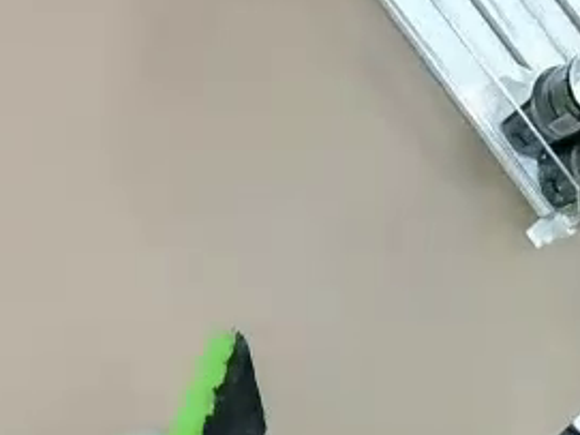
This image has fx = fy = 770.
Depth of the spot at pixel (347,418) from the viewer? Report lengths in metres. Round it. Use a full sentence. Looking through the camera, the spot at pixel (347,418) is about 0.55m away.
Distance between the spot at pixel (439,31) and the spot at pixel (95,204) please
Report lengths in metres. Round it. Use a full sentence. A string stretched from the spot at pixel (439,31) to the spot at pixel (95,204) would measure 0.30m.
Range to the spot at pixel (324,31)? Report lengths in metres. Round it. Use a full sentence. The camera depth at the spot at pixel (324,31) is 0.59m.
